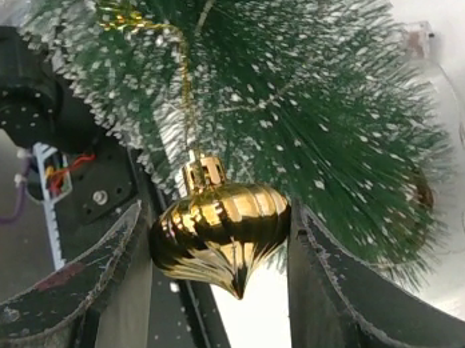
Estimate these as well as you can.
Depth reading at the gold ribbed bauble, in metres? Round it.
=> The photo places the gold ribbed bauble at a depth of 0.13 metres.
